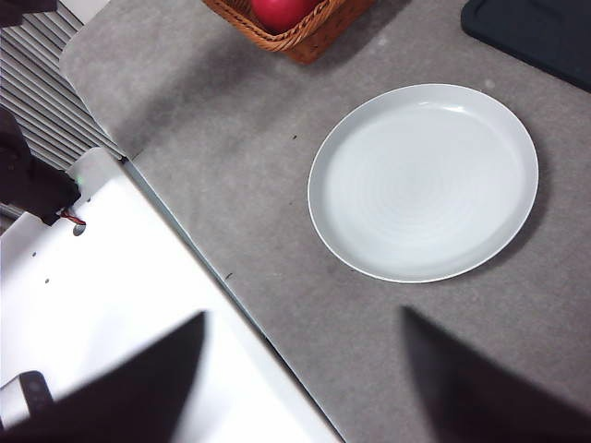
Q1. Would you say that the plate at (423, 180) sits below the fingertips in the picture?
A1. No.

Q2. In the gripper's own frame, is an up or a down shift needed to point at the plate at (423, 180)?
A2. Move down.

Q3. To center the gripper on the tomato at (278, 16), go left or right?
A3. The tomato at (278, 16)? left.

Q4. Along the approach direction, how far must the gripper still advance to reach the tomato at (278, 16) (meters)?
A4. Around 0.392 meters forward.

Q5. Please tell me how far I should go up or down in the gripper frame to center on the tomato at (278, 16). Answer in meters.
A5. The gripper should go 0.114 meters up.

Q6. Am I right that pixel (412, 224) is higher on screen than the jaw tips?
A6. Yes.

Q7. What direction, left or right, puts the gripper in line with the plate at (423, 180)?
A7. Easy: right.

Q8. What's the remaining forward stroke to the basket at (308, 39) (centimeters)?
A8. Something like 36.3 centimeters.

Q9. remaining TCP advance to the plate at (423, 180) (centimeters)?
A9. 24.4 centimeters in the pointing direction.

